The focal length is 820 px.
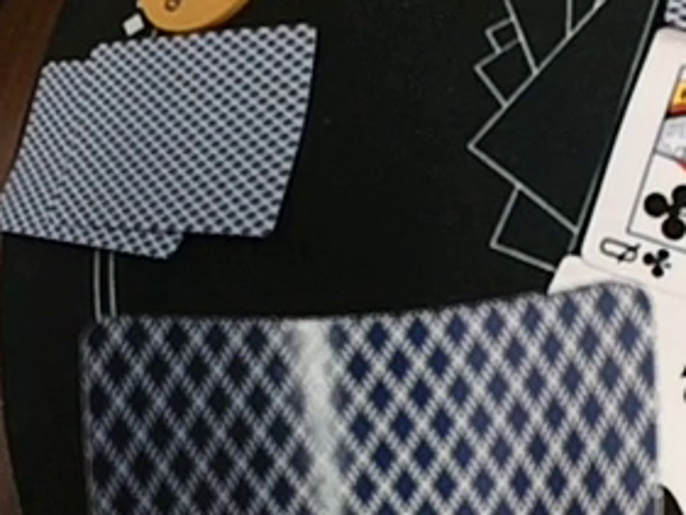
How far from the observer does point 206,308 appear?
0.219 m

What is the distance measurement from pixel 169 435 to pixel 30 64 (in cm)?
25.0

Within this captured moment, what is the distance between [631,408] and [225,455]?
36 mm

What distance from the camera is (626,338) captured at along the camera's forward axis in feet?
0.221

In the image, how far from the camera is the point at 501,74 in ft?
0.648

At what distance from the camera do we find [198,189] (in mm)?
226

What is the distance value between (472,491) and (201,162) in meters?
0.179

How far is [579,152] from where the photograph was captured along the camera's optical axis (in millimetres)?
184

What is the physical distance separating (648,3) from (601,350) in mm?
146

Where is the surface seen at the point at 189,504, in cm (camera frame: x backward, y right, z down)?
(-7.1, -1.4, 2.2)

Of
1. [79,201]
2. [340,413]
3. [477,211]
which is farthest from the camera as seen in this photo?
[79,201]

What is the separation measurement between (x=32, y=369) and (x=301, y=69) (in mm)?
124

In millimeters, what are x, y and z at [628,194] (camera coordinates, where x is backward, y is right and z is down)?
(-174, 63, -15)

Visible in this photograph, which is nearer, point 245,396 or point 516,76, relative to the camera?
point 245,396

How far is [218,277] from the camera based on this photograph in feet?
0.721

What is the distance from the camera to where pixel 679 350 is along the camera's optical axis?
0.533ft

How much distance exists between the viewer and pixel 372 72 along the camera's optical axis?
0.213m

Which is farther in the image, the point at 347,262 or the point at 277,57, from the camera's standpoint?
the point at 277,57

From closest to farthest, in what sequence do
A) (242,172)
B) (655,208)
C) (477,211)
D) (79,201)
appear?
(655,208), (477,211), (242,172), (79,201)

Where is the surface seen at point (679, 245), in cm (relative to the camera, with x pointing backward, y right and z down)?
(-16.8, 7.3, -0.4)

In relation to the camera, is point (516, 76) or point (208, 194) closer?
point (516, 76)

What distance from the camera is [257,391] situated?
0.071 metres
